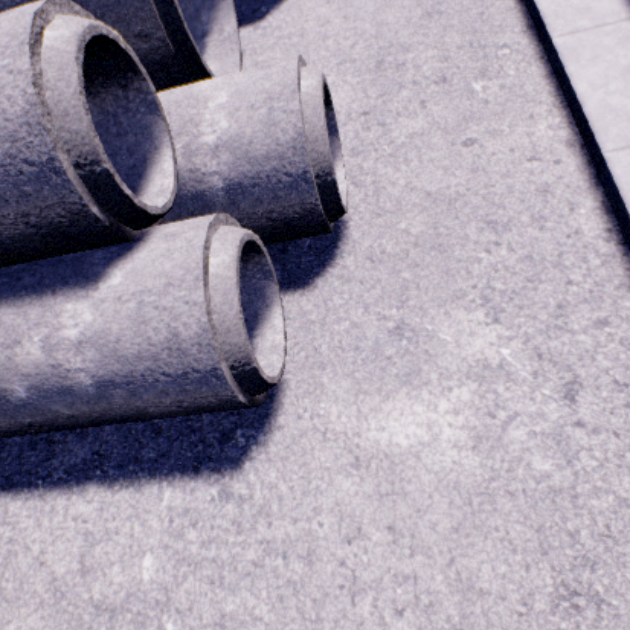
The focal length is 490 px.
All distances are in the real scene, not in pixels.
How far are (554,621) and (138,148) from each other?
3.15m

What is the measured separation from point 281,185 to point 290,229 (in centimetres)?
33

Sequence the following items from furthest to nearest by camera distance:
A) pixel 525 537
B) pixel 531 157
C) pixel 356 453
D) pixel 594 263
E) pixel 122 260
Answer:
pixel 531 157
pixel 594 263
pixel 356 453
pixel 122 260
pixel 525 537

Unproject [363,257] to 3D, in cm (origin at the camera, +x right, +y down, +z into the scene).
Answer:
(32, -37, 331)

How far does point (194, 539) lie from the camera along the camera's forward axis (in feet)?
8.21

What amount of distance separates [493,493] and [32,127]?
8.36ft

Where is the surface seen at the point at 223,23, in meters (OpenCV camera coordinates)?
(-0.87, -2.72, 4.99)

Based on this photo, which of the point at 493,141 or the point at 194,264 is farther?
the point at 493,141

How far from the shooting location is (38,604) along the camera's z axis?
2499mm

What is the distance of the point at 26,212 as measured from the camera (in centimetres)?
221

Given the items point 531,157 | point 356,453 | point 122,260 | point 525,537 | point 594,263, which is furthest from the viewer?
point 531,157

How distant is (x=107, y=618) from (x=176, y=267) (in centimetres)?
184

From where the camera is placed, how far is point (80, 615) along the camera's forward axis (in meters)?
2.41

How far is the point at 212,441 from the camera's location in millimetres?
2804

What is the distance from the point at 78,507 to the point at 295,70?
2796 millimetres

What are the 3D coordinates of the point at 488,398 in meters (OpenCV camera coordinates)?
(0.93, 0.46, 2.56)

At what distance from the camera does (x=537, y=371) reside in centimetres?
258

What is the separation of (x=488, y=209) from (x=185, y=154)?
6.31ft

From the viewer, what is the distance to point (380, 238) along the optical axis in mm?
3359

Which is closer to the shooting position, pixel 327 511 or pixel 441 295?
pixel 327 511

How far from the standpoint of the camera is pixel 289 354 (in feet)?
9.90

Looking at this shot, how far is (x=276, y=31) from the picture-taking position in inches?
203

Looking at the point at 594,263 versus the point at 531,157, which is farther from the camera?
the point at 531,157
